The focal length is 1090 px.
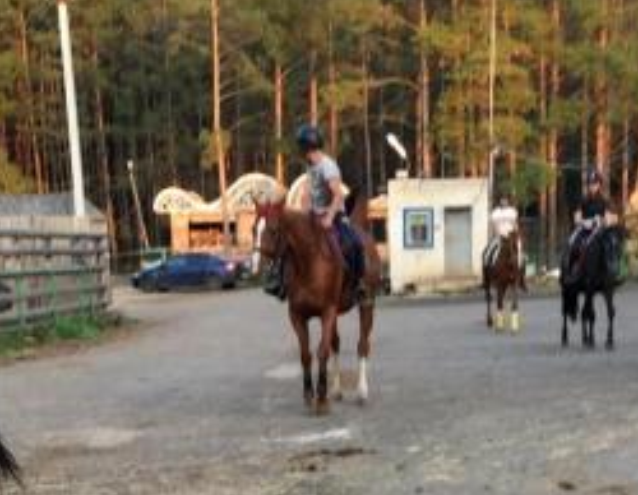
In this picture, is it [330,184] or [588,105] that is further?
[588,105]

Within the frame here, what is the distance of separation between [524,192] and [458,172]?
3.02m

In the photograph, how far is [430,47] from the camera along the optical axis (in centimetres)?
4077

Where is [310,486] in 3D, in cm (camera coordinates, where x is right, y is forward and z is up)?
(-5, 648, -145)

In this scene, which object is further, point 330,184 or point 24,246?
point 24,246

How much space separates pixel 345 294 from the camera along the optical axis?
9.99 metres

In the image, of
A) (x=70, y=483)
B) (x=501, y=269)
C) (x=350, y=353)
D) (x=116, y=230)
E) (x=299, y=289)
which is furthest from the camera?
(x=116, y=230)

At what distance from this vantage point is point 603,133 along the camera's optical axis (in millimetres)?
43558

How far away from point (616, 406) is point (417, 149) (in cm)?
3936

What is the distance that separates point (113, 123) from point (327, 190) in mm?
53743

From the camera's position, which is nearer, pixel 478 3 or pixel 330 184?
pixel 330 184

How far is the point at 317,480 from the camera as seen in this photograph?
21.7 ft

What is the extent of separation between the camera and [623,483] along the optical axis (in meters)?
5.97

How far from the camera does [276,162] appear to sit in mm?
49999

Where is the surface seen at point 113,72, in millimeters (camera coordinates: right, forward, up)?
(-11123, 60570, 9348)

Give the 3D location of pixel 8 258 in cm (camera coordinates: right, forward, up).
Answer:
(-503, 1777, -21)

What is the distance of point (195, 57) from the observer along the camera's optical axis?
56.3 meters

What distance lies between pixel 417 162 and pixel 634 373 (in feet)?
122

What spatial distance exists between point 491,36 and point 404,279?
14404mm

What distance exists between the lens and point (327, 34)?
47.4 metres

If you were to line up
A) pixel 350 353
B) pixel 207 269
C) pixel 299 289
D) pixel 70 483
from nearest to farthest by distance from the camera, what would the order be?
1. pixel 70 483
2. pixel 299 289
3. pixel 350 353
4. pixel 207 269

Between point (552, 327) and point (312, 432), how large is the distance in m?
9.77

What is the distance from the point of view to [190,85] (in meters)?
59.2
